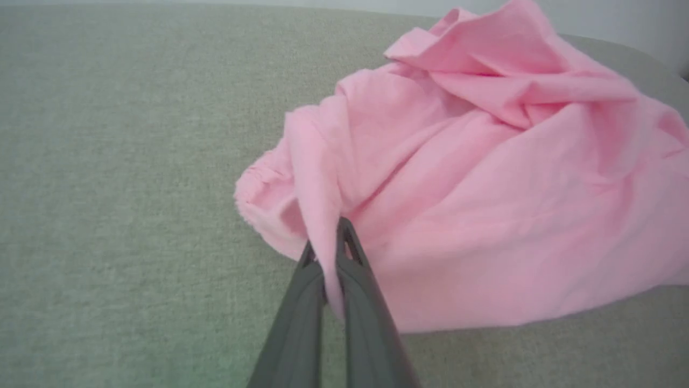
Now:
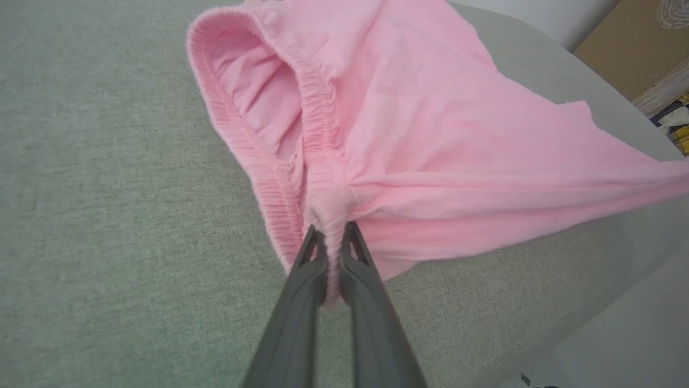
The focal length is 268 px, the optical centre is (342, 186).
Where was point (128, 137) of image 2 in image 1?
[131, 351]
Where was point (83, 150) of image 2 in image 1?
[77, 370]
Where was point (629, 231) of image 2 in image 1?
out of view
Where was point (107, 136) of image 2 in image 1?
[107, 348]
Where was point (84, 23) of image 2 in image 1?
[110, 133]
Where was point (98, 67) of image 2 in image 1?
[112, 218]
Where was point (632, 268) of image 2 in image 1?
out of view
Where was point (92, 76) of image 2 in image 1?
[103, 234]
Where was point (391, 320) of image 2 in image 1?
on the gripper
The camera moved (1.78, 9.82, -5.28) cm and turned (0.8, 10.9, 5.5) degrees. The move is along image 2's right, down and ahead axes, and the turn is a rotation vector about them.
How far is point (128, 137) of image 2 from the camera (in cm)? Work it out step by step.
Same point in image 1: (131, 351)
Lens distortion: too large to triangulate
Depth ≈ 13.4 cm
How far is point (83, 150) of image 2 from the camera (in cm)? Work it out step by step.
Same point in image 1: (77, 370)
Lens distortion: too large to triangulate
Depth ≈ 12.6 cm
